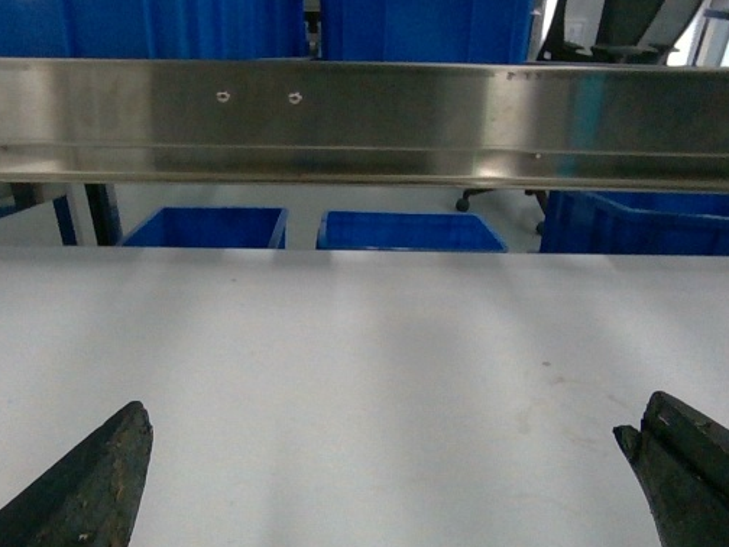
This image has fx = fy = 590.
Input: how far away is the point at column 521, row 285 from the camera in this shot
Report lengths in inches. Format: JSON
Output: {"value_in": 21.0}
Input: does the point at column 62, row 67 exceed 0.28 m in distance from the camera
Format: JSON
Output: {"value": true}
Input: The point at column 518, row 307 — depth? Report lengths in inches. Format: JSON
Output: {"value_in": 19.7}
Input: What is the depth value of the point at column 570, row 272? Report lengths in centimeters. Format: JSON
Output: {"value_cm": 56.0}
